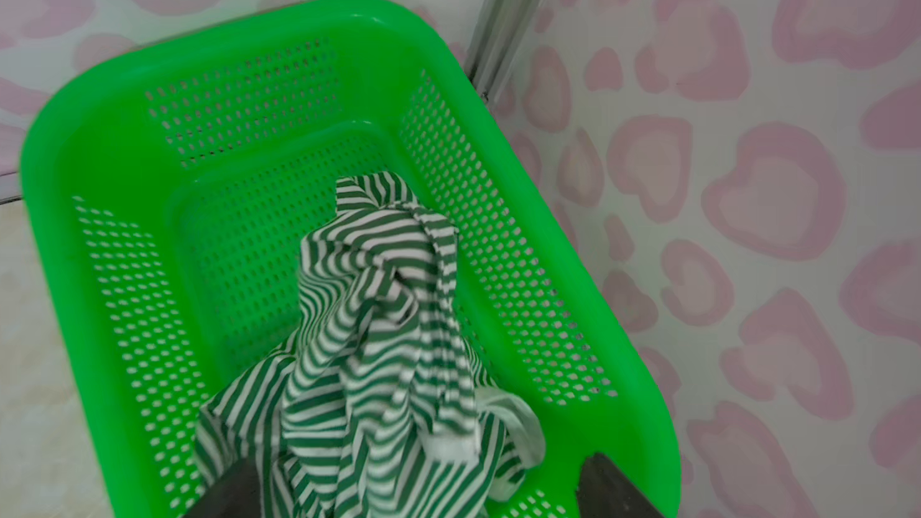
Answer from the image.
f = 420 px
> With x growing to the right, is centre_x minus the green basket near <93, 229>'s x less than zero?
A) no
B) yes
A) no
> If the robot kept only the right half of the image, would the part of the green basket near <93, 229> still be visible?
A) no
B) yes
A) no
